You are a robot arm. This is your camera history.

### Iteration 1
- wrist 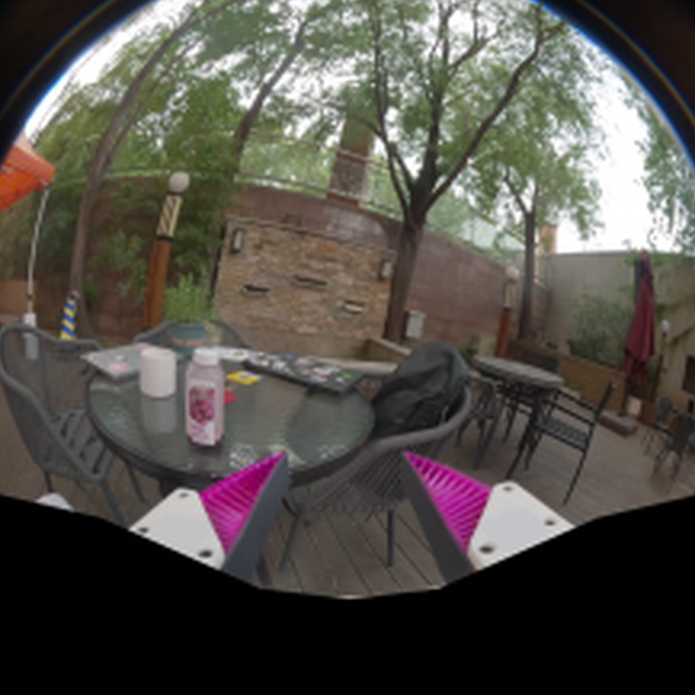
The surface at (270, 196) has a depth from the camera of 3.18 metres.
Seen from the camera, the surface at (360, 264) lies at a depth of 3.91 metres.
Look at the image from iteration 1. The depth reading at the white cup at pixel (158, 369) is 0.50 metres.

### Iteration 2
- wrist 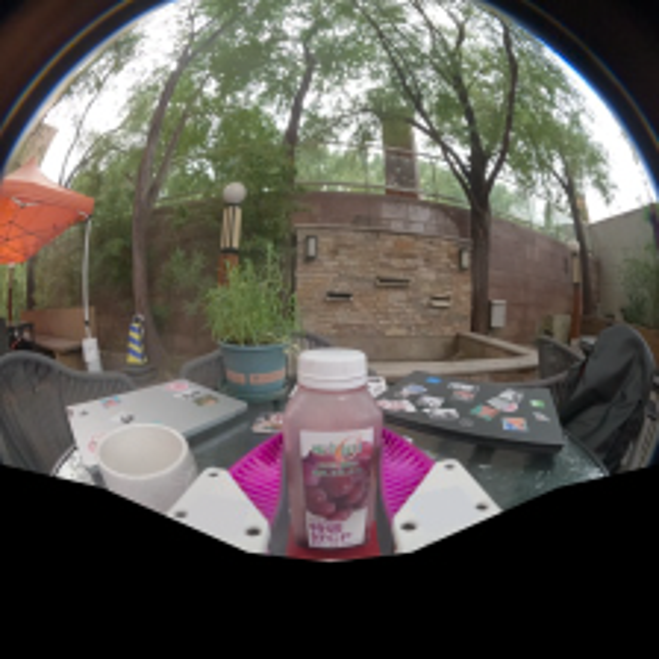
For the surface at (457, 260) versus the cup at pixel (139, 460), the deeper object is the surface at (457, 260).
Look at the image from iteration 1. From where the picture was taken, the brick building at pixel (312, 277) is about 3.66 metres away.
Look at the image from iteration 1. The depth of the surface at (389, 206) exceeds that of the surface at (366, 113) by 0.95 metres.
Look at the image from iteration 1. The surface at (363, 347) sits 4.26 metres from the camera.
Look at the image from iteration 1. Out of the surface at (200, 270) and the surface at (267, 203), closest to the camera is the surface at (200, 270).
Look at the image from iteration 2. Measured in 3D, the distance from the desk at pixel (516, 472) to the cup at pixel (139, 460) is 0.41 metres.
